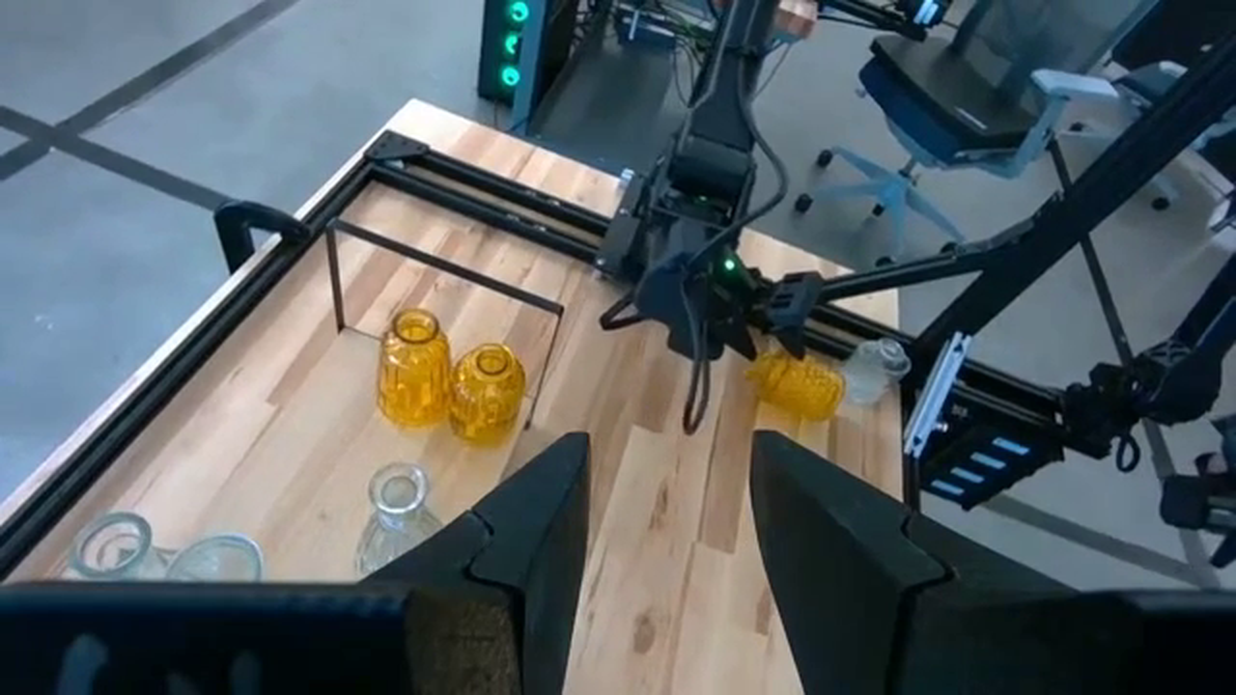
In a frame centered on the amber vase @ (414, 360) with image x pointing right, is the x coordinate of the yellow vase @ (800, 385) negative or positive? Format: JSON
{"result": "positive"}
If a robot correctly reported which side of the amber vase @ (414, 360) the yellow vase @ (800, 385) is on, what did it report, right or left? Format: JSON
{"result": "right"}
